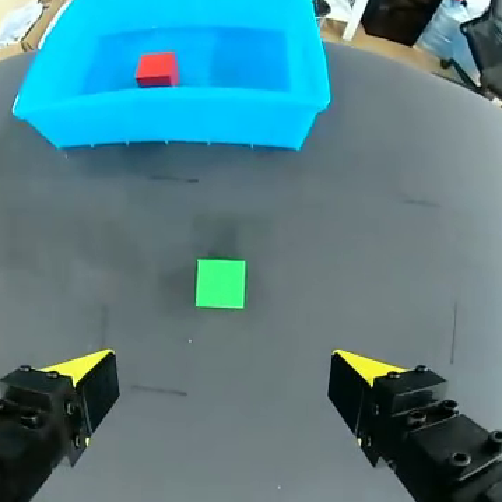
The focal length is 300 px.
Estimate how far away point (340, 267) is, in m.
0.21
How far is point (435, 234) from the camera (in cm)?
21.8
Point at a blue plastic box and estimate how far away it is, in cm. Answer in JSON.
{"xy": [242, 37], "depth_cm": 24.0}
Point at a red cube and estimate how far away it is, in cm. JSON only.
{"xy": [158, 66], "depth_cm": 20.0}
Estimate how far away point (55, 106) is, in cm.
15.4
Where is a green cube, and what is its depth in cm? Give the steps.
Location: (220, 278)
Opposite edges: (196, 282), (243, 285)
Size in the image = sqrt((243 - 196)^2 + (285 - 282)^2) = 47 px
Actual size: about 2.9 cm
Distance = focal length * actual size / size in the image = 300 * 2.9 / 47 = 18.5 cm
